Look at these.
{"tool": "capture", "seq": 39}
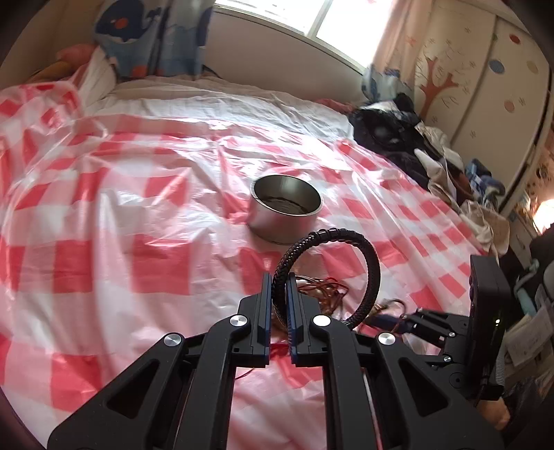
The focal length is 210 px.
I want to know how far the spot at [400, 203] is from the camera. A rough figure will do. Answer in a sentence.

The spot at [400, 203] sits 49 centimetres from the camera.

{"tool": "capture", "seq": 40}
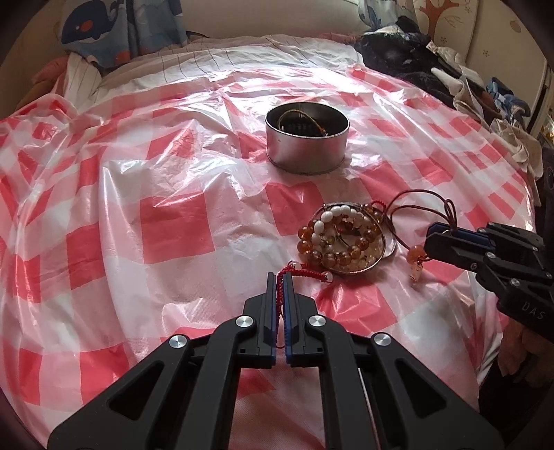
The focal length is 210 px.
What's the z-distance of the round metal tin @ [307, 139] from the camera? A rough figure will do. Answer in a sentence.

Measured from the camera, the round metal tin @ [307, 139] is 19 centimetres away.

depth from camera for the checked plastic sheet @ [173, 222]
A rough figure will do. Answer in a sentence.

The camera sees the checked plastic sheet @ [173, 222] at a depth of 15 centimetres.

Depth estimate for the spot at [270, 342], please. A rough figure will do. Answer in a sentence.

The spot at [270, 342] has a depth from the camera of 7 centimetres.

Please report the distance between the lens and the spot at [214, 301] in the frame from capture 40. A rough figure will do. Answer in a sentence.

The spot at [214, 301] in the frame from capture 40 is at a depth of 13 centimetres.

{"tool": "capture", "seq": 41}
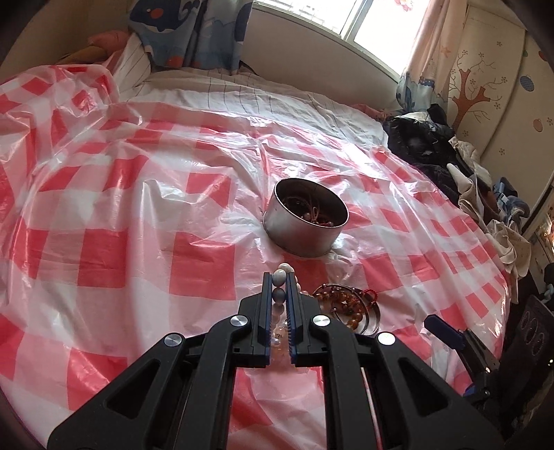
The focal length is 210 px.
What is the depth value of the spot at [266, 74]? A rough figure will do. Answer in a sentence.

The spot at [266, 74] has a depth from the camera of 87 centimetres.

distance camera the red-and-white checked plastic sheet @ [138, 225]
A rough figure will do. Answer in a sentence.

The red-and-white checked plastic sheet @ [138, 225] has a depth from the camera of 15 centimetres.

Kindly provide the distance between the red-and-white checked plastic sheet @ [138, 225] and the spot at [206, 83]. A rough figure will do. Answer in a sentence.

The estimated distance from the spot at [206, 83] to the red-and-white checked plastic sheet @ [138, 225] is 66 centimetres.

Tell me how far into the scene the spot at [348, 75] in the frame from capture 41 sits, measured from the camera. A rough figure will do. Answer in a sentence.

Measured from the camera, the spot at [348, 75] in the frame from capture 41 is 97 centimetres away.

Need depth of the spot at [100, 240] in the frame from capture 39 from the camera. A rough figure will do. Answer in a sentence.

The spot at [100, 240] in the frame from capture 39 lies at roughly 14 centimetres from the camera.

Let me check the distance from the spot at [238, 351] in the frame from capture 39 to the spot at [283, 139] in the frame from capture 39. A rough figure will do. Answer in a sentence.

The real-world distance between the spot at [238, 351] in the frame from capture 39 and the spot at [283, 139] in the frame from capture 39 is approximately 57 centimetres.

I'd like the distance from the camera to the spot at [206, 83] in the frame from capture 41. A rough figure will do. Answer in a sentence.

The spot at [206, 83] in the frame from capture 41 is at a depth of 58 centimetres.

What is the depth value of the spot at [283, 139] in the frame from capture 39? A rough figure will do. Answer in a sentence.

From where the picture was taken, the spot at [283, 139] in the frame from capture 39 is about 56 centimetres away.

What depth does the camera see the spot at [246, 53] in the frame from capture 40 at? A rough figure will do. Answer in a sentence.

The range from the camera to the spot at [246, 53] in the frame from capture 40 is 55 centimetres.

